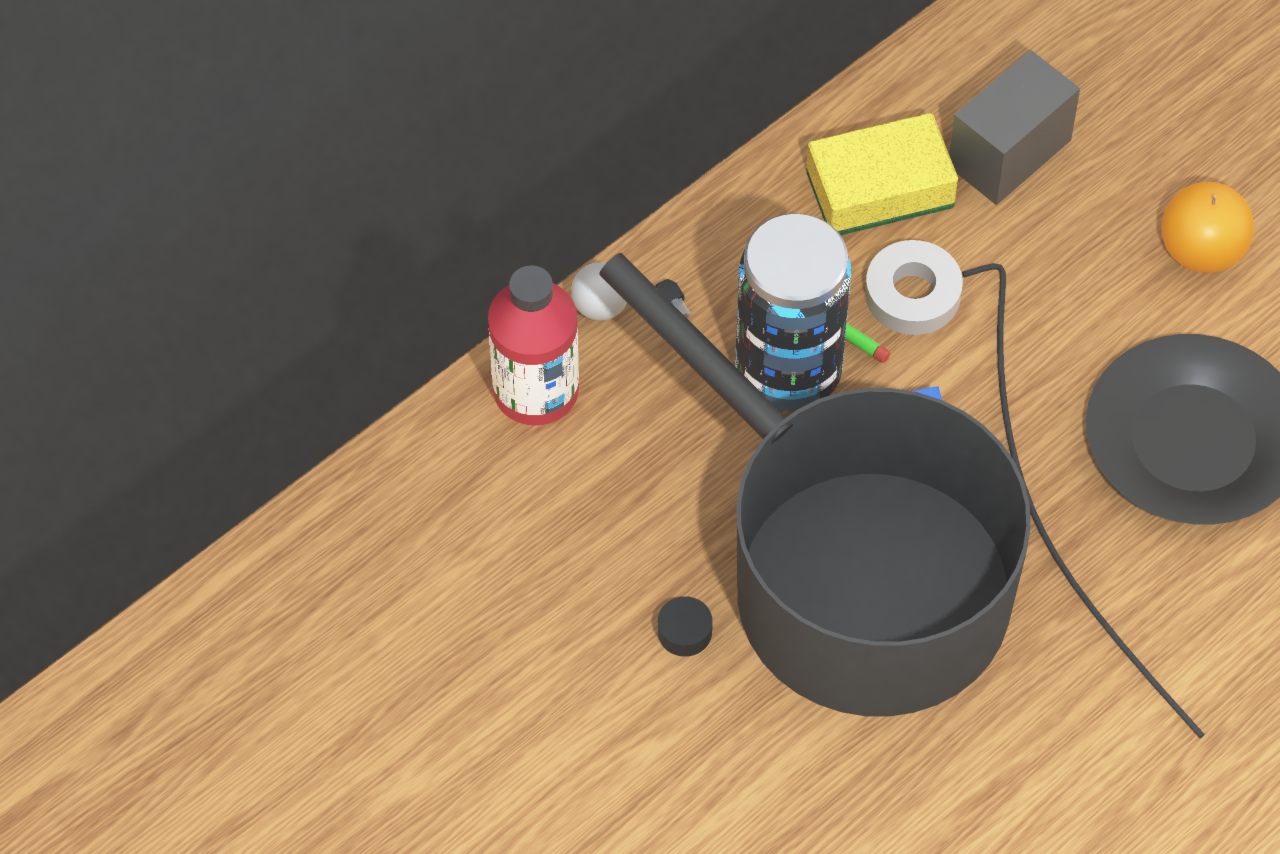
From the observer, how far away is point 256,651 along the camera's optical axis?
2601 mm

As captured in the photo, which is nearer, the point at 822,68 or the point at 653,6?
the point at 653,6

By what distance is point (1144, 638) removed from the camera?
2.606m

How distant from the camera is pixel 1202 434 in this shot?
8.805 ft

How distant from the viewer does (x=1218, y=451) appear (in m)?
2.677

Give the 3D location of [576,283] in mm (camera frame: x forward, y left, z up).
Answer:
(2713, 46, 105)

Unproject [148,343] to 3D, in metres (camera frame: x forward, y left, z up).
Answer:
(2.983, 0.394, 0.067)

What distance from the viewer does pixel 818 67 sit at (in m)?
3.518

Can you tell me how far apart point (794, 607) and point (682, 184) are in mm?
941

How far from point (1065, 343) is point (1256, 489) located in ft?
0.598

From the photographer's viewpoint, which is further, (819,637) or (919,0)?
(919,0)

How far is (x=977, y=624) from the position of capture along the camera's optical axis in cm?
249.5

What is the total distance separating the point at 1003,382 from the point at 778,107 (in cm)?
86.5

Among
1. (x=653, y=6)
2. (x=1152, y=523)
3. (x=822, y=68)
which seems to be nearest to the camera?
(x=1152, y=523)

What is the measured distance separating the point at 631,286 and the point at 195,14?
0.395 m

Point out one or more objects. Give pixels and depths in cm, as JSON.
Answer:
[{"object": "cap", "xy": [684, 626], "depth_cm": 259.1}, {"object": "bottle", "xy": [534, 348], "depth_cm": 260.5}]

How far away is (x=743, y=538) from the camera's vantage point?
2.515 m

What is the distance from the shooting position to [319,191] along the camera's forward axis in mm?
3011
